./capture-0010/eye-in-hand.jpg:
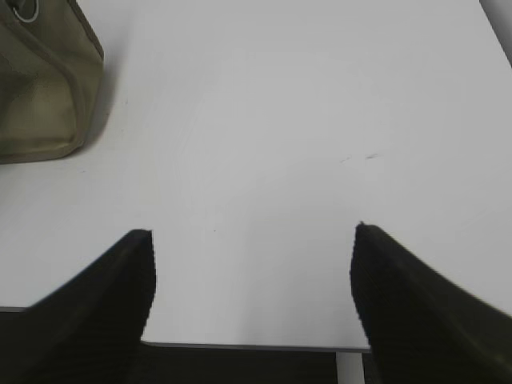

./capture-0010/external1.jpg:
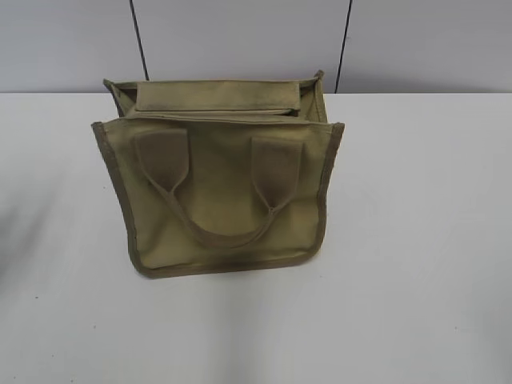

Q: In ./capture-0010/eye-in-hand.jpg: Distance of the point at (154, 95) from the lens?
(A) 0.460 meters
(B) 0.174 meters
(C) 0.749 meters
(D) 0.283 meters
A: (A) 0.460 meters
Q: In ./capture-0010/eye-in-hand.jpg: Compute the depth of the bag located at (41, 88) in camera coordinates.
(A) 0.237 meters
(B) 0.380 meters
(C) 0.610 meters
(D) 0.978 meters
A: (B) 0.380 meters
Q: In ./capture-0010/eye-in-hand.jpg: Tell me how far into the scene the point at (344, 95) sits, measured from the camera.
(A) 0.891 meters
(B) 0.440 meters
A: (B) 0.440 meters
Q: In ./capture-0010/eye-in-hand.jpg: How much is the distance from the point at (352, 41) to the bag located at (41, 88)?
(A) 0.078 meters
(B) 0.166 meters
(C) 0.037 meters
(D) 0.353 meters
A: (D) 0.353 meters
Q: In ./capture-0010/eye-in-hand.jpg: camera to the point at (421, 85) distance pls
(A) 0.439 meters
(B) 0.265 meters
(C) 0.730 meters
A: (A) 0.439 meters
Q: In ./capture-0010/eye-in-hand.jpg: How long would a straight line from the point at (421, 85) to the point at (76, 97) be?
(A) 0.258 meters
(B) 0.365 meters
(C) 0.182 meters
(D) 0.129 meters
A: (B) 0.365 meters
